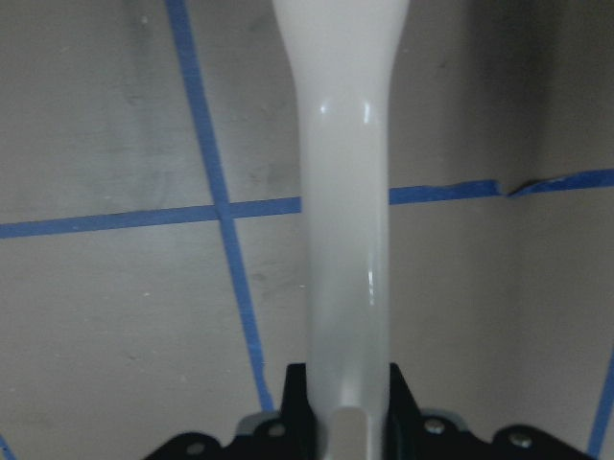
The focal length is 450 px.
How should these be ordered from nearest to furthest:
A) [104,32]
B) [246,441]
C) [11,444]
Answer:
[246,441]
[104,32]
[11,444]

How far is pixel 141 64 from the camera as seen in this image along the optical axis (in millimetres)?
226

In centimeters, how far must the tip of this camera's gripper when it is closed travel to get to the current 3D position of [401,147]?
13.2

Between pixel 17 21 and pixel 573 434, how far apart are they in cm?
43.6

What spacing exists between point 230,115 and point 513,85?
142 mm

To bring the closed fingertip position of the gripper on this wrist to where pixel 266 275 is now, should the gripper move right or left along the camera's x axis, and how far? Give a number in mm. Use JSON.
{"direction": "left", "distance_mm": 39}

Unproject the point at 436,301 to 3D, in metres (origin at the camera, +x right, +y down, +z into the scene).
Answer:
(0.081, 0.044, 0.279)

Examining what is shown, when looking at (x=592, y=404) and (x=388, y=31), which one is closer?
(x=388, y=31)

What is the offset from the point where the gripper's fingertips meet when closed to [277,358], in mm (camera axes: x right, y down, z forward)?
(-34, 32, 152)

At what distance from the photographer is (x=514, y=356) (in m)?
0.29

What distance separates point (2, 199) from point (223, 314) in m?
0.15

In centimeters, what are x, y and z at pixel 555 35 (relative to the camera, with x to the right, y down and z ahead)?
(11.4, -9.1, 20.5)

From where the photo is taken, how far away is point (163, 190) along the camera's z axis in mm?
259

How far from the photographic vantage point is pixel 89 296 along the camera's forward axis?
0.30 metres

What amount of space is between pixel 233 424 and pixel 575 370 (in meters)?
0.25

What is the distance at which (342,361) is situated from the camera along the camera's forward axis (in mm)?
122

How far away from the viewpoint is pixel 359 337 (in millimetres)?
121

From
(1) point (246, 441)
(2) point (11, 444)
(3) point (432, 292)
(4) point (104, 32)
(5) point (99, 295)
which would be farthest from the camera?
(2) point (11, 444)

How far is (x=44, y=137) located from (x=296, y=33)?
0.647ft

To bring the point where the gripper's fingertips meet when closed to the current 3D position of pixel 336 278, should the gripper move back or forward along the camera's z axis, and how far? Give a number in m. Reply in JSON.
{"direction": "back", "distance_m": 0.040}

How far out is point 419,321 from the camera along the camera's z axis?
28.7 centimetres

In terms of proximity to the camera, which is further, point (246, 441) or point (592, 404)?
point (592, 404)

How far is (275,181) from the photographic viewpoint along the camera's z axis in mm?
250

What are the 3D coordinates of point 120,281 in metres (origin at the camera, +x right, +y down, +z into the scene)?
(-0.123, 0.033, 0.292)

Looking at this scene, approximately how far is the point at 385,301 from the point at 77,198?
217 mm

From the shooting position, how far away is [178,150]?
0.809ft

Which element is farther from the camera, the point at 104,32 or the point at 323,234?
the point at 104,32
